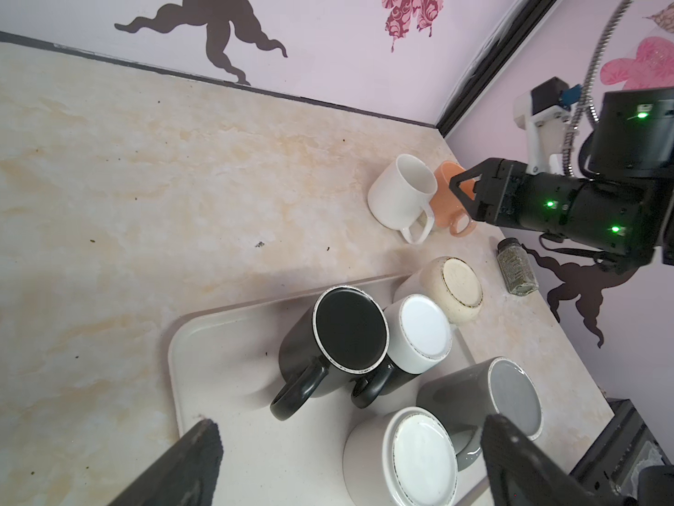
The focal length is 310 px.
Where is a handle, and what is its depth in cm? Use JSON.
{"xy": [297, 389], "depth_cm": 25.1}
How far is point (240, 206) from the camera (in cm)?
41.1
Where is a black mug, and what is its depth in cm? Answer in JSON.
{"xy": [334, 347], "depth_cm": 26.5}
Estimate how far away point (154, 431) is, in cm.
25.9
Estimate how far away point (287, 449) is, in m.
0.297
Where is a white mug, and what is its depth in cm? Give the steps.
Location: (404, 188)
Edge pixels: (387, 227), (429, 169)
Span in the image = √((429 − 387)² + (227 − 169)²) = 72 px
Real span ≈ 11.5 cm
Depth = focal length × real span ÷ span in the image = 310 × 11.5 ÷ 72 = 49.5 cm
